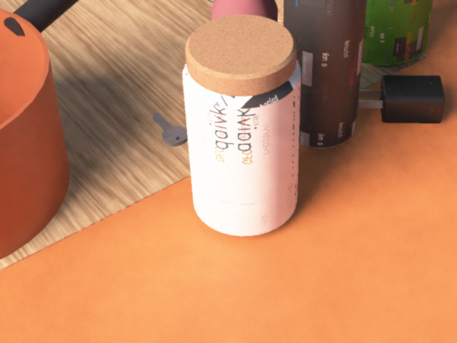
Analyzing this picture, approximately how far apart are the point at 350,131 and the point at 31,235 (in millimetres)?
230

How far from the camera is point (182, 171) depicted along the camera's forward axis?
0.591 m

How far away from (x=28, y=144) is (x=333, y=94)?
20.0cm

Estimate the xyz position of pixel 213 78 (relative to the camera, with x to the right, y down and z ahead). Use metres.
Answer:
(-0.008, -0.050, 0.462)

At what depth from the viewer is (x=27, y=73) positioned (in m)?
0.595

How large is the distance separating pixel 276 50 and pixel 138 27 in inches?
10.90

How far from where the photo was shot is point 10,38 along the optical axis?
22.95 inches

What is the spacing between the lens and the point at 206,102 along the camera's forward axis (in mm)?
473

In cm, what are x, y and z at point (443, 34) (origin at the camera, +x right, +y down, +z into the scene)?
(17.7, -11.3, 70.3)

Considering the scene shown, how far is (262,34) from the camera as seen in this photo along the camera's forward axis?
1.590 ft

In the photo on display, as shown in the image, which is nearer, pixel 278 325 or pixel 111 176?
pixel 278 325

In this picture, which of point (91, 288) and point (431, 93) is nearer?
point (91, 288)

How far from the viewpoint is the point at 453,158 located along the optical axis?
1.943 feet

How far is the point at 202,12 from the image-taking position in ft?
2.420

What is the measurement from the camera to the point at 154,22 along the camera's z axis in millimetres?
729

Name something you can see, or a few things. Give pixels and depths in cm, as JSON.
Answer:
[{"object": "key", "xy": [171, 132], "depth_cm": 61.6}, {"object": "jar", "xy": [243, 123], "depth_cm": 47.5}]

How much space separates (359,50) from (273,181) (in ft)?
0.366

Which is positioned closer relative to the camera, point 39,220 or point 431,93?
point 39,220
